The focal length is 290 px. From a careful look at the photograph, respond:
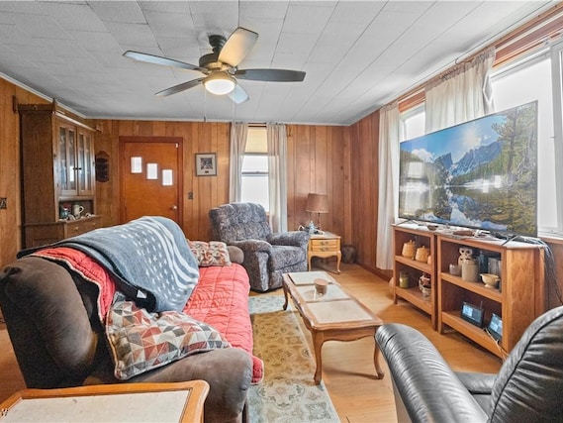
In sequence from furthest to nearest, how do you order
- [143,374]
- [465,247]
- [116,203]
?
[116,203] > [465,247] > [143,374]

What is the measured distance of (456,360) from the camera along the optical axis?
6.98ft

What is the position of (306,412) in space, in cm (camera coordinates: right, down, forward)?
(13, 108, 157)

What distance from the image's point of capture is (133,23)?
78.1 inches

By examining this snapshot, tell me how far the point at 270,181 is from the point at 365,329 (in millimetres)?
3290

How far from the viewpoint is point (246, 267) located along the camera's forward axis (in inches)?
140

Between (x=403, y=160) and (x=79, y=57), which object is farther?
(x=403, y=160)

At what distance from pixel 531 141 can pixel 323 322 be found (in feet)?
5.49

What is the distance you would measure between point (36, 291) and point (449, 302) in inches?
112

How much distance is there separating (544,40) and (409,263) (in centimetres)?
198

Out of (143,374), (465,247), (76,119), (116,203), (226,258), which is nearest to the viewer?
(143,374)

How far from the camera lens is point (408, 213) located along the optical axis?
3.07m

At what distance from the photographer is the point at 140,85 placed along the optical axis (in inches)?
123

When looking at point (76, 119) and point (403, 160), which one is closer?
point (403, 160)

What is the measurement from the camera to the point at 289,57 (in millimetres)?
2568

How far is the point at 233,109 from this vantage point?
4.08m

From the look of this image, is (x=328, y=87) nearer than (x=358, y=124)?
Yes

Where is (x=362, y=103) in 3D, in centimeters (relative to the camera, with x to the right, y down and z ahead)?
(108, -145, 396)

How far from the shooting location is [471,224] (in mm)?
2243

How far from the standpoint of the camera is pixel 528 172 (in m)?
1.84

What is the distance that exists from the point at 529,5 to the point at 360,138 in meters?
2.76

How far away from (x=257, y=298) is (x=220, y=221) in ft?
3.94

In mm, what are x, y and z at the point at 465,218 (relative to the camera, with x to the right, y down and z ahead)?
(1411, 53, 2307)
